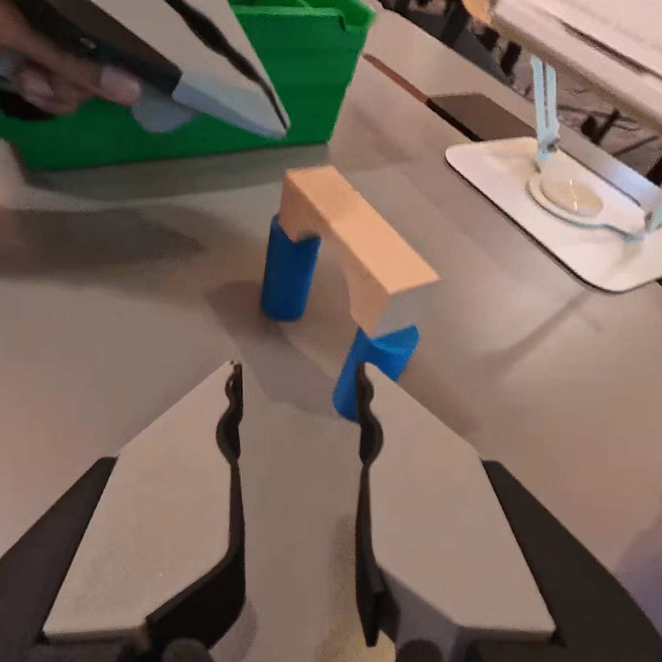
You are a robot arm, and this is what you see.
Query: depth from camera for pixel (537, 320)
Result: 35.7 cm
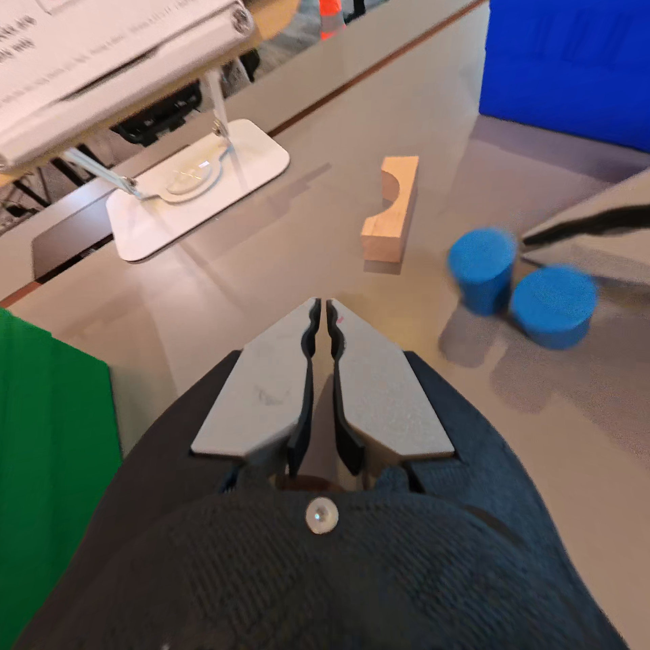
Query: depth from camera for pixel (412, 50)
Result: 37.3 cm
